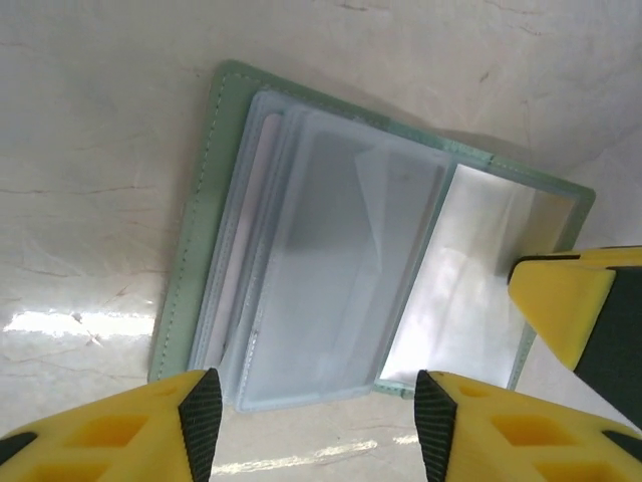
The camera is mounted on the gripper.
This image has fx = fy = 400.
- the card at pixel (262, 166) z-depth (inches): 4.7
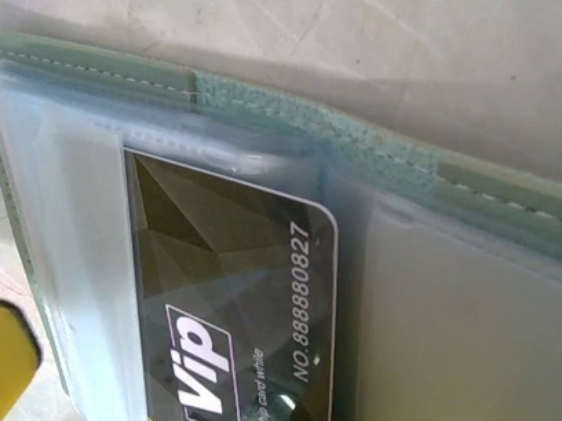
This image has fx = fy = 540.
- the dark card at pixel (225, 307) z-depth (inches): 3.5
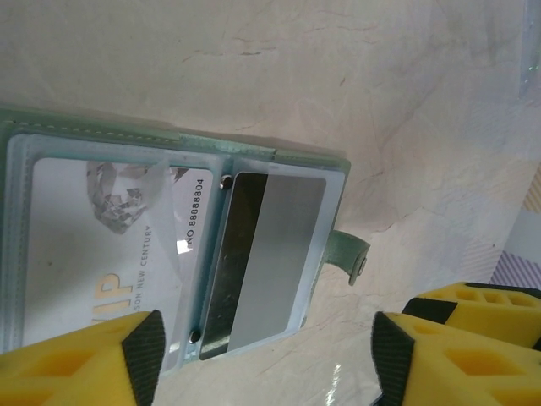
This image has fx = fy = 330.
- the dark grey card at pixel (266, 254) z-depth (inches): 5.9
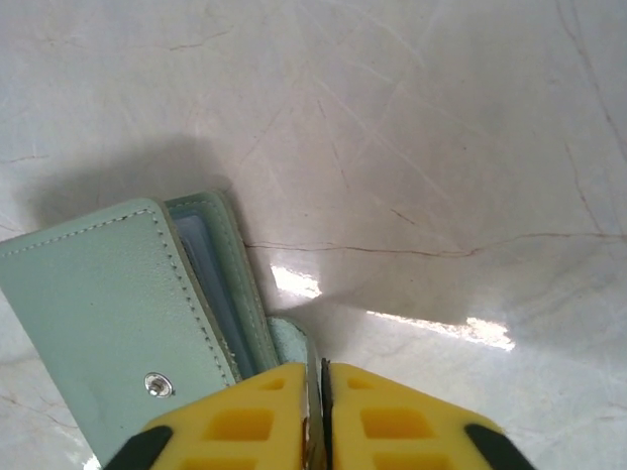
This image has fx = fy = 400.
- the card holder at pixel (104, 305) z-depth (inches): 4.2
